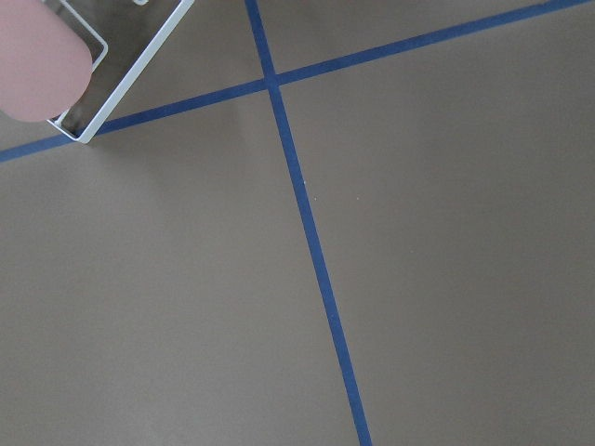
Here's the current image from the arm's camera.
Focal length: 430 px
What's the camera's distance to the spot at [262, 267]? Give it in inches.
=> 14.5 inches.
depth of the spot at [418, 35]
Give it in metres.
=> 0.363 metres.
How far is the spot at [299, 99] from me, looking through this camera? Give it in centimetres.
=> 36.8 centimetres.
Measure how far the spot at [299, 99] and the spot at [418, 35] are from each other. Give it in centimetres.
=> 11.3 centimetres.
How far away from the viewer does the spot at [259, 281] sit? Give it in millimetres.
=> 369 millimetres.
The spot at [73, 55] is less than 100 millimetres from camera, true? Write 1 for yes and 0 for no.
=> 0
